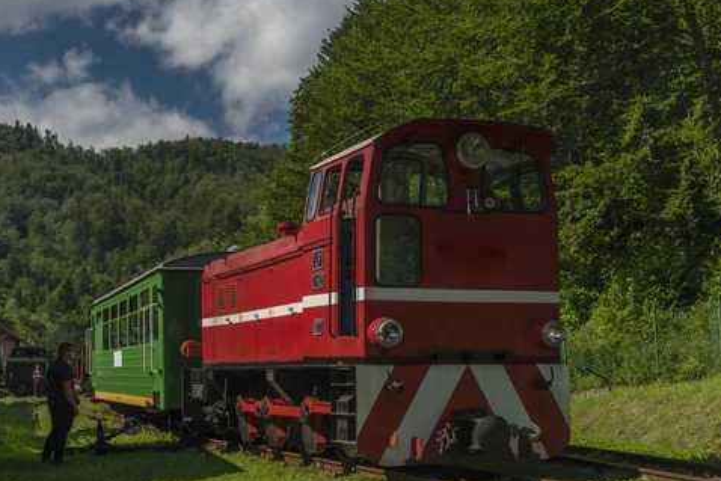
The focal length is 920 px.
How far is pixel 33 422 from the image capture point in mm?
24622

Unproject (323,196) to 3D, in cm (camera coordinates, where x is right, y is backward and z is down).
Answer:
(-43, -1074, -51)

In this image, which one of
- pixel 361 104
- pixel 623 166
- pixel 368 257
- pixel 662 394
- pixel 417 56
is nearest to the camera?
pixel 368 257

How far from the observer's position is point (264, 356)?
12.5 metres

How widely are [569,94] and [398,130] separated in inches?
550

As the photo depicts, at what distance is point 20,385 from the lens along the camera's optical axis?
48.9m

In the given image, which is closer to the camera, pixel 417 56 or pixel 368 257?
pixel 368 257

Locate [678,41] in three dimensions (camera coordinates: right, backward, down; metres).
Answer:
(7.61, -21.93, -4.77)

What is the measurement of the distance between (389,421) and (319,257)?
2.10 metres

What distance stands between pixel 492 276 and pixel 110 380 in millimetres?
14850

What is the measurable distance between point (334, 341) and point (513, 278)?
215 centimetres

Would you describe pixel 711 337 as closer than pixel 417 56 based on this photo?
Yes

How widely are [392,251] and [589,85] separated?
1472 centimetres

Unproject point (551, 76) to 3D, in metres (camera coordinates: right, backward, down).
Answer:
(4.66, -22.37, -4.01)

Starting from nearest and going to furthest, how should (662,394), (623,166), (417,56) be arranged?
(662,394), (623,166), (417,56)

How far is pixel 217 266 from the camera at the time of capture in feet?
50.6

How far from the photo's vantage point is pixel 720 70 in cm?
2230

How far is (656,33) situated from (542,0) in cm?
288

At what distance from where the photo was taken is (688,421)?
49.2 feet

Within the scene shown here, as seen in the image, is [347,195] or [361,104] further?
[361,104]

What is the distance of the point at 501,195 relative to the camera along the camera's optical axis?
10.6 metres

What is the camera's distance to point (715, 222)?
22387mm

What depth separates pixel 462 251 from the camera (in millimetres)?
10139
